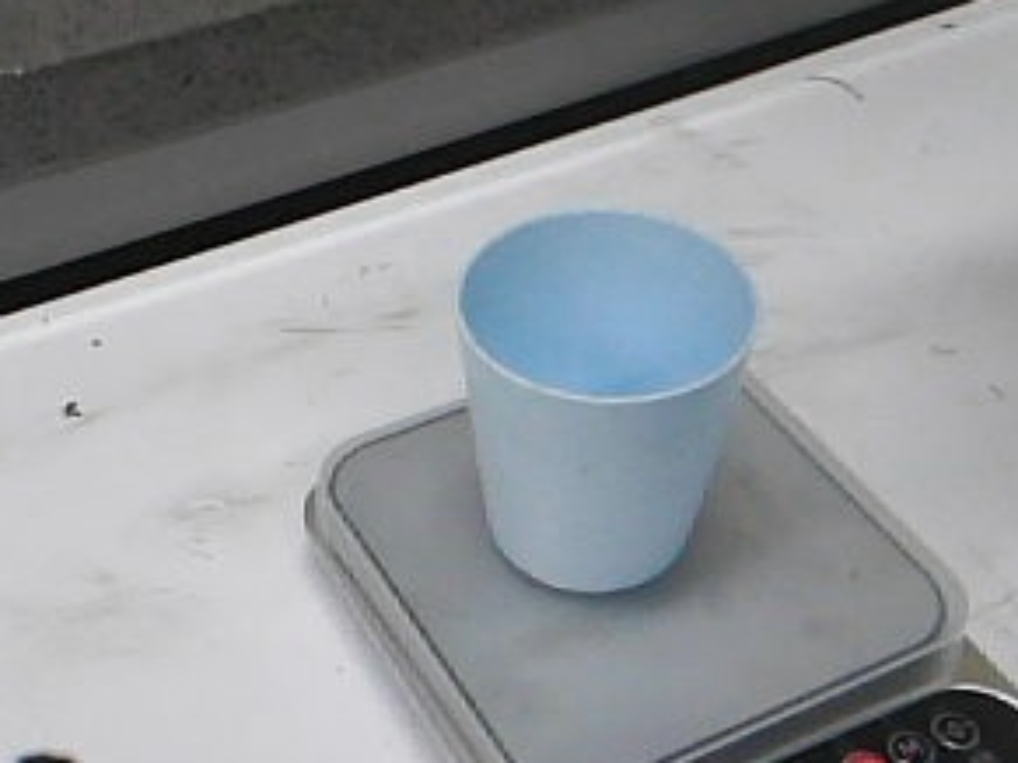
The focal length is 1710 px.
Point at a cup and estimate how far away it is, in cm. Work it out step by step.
Pixel: (603, 320)
Endpoints: (543, 581), (631, 214)
Apparent span = √((631 − 543)² + (581 − 214)²) = 377 px
Actual span ≈ 9.9 cm
Depth = focal length × actual span / apparent span = 1710 × 9.9 / 377 = 44.9 cm
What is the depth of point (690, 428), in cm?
41.1
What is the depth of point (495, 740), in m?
0.43
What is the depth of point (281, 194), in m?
0.64
